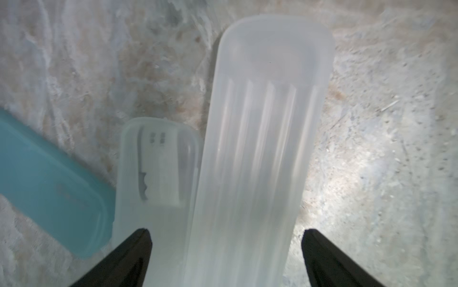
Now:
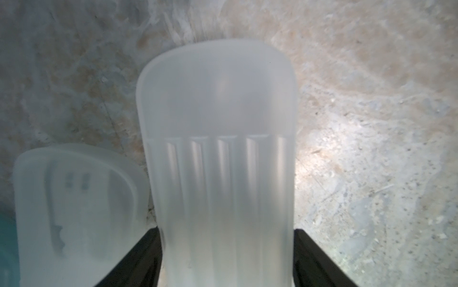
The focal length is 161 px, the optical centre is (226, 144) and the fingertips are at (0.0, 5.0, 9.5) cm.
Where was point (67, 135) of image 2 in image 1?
[134, 110]
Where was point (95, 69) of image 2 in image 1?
[151, 61]
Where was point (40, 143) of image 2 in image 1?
[118, 119]
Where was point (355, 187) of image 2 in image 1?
[360, 109]
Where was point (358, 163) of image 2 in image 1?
[358, 87]
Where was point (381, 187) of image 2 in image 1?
[386, 105]
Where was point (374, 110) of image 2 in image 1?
[361, 39]
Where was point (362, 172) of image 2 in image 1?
[364, 94]
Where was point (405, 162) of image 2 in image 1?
[405, 77]
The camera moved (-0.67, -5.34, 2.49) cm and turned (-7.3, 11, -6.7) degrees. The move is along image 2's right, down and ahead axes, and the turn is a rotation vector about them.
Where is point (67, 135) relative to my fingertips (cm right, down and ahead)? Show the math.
In image 1: (134, 110)
Lens distortion: small
With the camera's turn undone = (134, 110) rotated by (7.3, -11, 6.7) degrees = (89, 66)
Parallax in y = 66 − 135 = -69 px
Pixels from centre = 66 − 144 = -78 px
Depth = (focal length × move down − pixels from centre × move ahead) ÷ parallax = (161 × (-5.34) − (-78) × 2.49) ÷ (-69) = (-859.74 − (-194.22)) ÷ (-69) = -665.52 ÷ (-69) = 9.6 cm
Right of the camera = (x − centre x) × depth ÷ focal length = (67 − 226) × 9.6 ÷ 161 = -9.5 cm
Down from the camera = (y − centre y) × depth ÷ focal length = (135 − 144) × 9.6 ÷ 161 = -0.5 cm
From the fingertips = (right, down, depth) − fingertips = (-9.5, -0.5, 9.6) − (0.0, 5.0, 9.5) = (-9.5, -5.5, 0.1) cm
If I closed now, would that point be between the fingertips? no
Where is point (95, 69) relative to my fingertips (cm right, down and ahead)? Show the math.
In image 1: (151, 61)
Lens distortion: small
With the camera's turn undone = (151, 61) rotated by (7.3, -11, 6.7) degrees = (114, 8)
Parallax in y = 8 − 69 = -61 px
Pixels from centre = 8 − 144 = -136 px
Depth = (focal length × move down − pixels from centre × move ahead) ÷ parallax = (161 × (-5.34) − (-136) × 2.49) ÷ (-61) = (-859.74 − (-338.64)) ÷ (-61) = -521.1 ÷ (-61) = 8.5 cm
Right of the camera ≈ -7.0 cm
Down from the camera ≈ -3.7 cm
From the fingertips = (right, down, depth) − fingertips = (-7.0, -3.7, 8.5) − (0.0, 5.0, 9.5) = (-7.0, -8.7, -1.0) cm
If I closed now, would that point be between the fingertips? no
